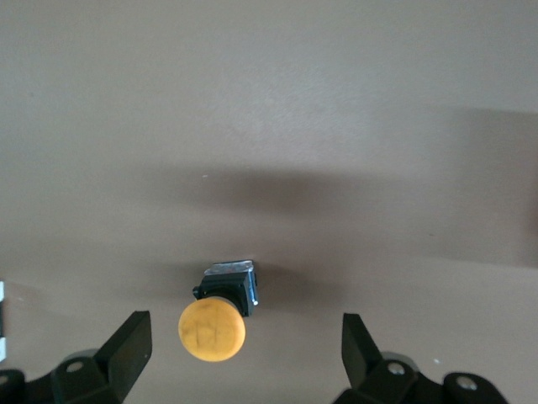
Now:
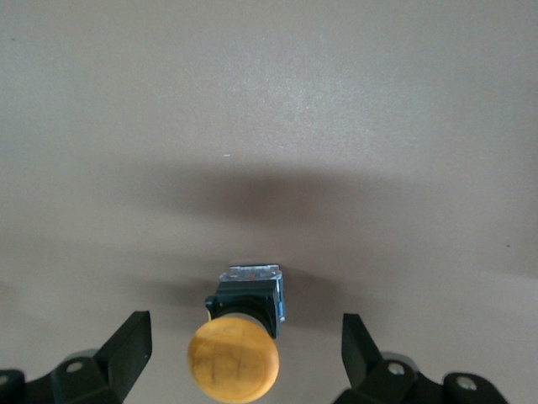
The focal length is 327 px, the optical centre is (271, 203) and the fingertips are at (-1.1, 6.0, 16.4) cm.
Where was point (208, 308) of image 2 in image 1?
[194, 295]
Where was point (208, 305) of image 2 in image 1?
[194, 293]
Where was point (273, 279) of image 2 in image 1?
[245, 271]
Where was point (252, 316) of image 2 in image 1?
[226, 298]
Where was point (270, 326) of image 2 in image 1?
[241, 306]
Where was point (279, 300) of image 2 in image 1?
[251, 287]
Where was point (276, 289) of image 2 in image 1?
[248, 279]
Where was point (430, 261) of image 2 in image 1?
[372, 249]
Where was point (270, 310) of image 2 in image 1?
[241, 294]
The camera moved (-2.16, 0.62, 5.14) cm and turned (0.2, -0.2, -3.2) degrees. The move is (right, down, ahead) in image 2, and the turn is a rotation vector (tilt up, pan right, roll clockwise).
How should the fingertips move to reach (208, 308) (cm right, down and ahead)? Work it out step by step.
Same point in image 1: (194, 295)
Lens distortion: small
Without the rotation = (194, 295) rotated by (-0.2, 0.2, 3.2) degrees = (190, 292)
Disparity in x = 190 - 208 = -18 px
Pixels from centre = 190 - 271 = -81 px
Depth = (focal length × move right - pixels from centre × move ahead) / disparity = (327 × (-2.16) - (-81) × 5.14) / (-18) = (-706.32 - (-416.34)) / (-18) = -289.98 / (-18) = 16.1 cm
Right of the camera = (x - centre x) × depth / focal length = (208 - 271) × 16.1 / 327 = -3.1 cm
Down from the camera = (y - centre y) × depth / focal length = (308 - 203) × 16.1 / 327 = 5.2 cm
From the fingertips = (right, down, depth) - fingertips = (-3.1, 5.2, 16.1) - (-1.1, 6.0, 16.4) = (-2.0, -0.8, -0.3) cm
Is that point where the fingertips would close? maybe
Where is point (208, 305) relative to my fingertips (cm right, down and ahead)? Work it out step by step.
Same point in image 1: (194, 293)
Lens distortion: small
Without the rotation = (194, 293) rotated by (-0.2, 0.2, 3.2) degrees = (190, 290)
Disparity in x = 190 - 208 = -18 px
Pixels from centre = 190 - 271 = -81 px
Depth = (focal length × move right - pixels from centre × move ahead) / disparity = (327 × (-2.16) - (-81) × 5.14) / (-18) = (-706.32 - (-416.34)) / (-18) = -289.98 / (-18) = 16.1 cm
Right of the camera = (x - centre x) × depth / focal length = (208 - 271) × 16.1 / 327 = -3.1 cm
Down from the camera = (y - centre y) × depth / focal length = (305 - 203) × 16.1 / 327 = 5.0 cm
From the fingertips = (right, down, depth) - fingertips = (-3.1, 5.0, 16.1) - (-1.1, 6.0, 16.4) = (-2.0, -1.0, -0.3) cm
Is that point where the fingertips would close? maybe
